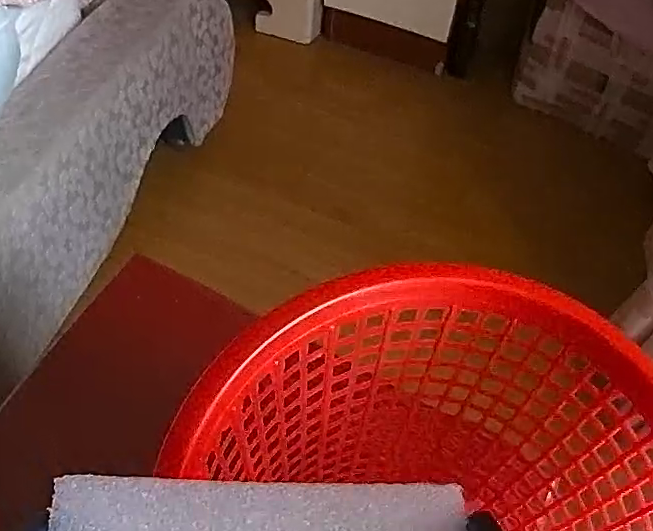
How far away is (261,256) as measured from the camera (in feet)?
3.063

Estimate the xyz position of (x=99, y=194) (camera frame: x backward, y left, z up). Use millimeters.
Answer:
(-788, 300, 102)

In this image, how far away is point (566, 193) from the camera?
111.9cm

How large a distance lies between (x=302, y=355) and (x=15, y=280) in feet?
1.844

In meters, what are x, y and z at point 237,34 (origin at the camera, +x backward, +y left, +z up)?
(-1.344, 0.190, 0.536)

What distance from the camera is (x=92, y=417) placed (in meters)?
0.368

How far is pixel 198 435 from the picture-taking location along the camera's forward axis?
18.3 cm

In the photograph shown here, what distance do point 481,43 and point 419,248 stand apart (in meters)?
0.694

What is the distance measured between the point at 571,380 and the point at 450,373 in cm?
5.4

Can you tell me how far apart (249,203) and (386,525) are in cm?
92.2

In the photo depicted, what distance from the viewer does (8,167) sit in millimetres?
646

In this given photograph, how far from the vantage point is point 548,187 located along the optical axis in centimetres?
112.2

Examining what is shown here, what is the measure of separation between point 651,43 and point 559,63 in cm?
20.8

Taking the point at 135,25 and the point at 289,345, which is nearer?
the point at 289,345

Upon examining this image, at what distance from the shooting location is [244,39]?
132.8cm

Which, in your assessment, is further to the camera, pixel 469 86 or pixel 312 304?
pixel 469 86

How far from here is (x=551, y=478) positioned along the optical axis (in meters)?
0.269

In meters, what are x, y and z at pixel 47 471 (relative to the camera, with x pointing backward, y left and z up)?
(-0.340, 0.173, -0.125)

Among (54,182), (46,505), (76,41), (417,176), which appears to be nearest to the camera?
(46,505)

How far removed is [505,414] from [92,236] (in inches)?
26.48

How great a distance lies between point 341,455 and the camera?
0.308 meters

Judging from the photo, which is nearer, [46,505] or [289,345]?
[289,345]

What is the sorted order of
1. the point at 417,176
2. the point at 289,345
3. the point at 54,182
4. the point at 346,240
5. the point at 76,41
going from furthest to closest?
the point at 417,176, the point at 346,240, the point at 76,41, the point at 54,182, the point at 289,345
